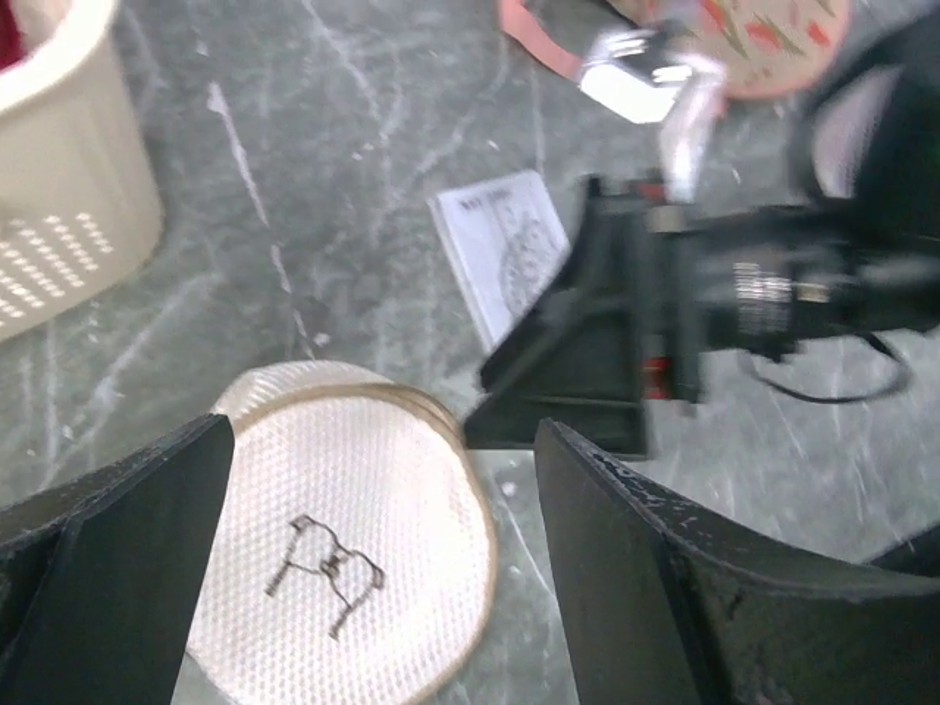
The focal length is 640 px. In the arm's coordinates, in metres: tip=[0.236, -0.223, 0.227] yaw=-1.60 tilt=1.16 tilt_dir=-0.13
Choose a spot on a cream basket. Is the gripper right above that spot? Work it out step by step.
Cream basket: pixel (13, 160)
Spot straight below the gripper: (320, 477)
Gap right in the image ≈ -0.111 m
Gap up in the image ≈ 0.090 m
Image right, in the arm's axes = (cos(yaw), sin(yaw)) = (cos(-1.60), sin(-1.60)) = (-0.029, -1.000)
Image up, in the arm's axes = (-sin(yaw), cos(yaw)) = (1.000, -0.029)
Move = gap right × image right + gap up × image up = -0.111 × (-0.029, -1.000) + 0.090 × (1.000, -0.029) = (0.093, 0.108) m
Goal = tip + move = (0.236, -0.223) + (0.093, 0.108) = (0.329, -0.115) m
Length of the move = √(0.093² + 0.108²) = 0.143 m
Lined up (within 0.02 m)? 0.143 ≥ 0.02, so no
